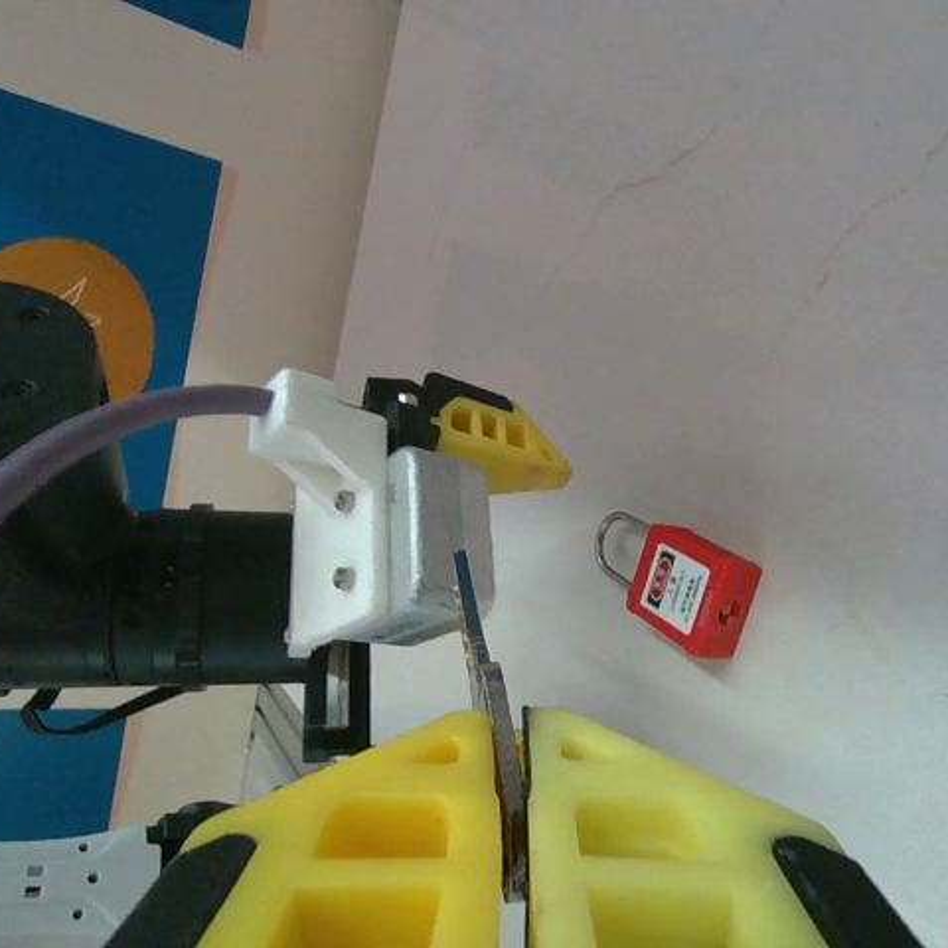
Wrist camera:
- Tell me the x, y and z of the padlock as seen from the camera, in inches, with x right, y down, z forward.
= (2.8, 1.7, 11.5)
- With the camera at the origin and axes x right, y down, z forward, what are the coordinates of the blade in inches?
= (0.0, 1.1, 3.2)
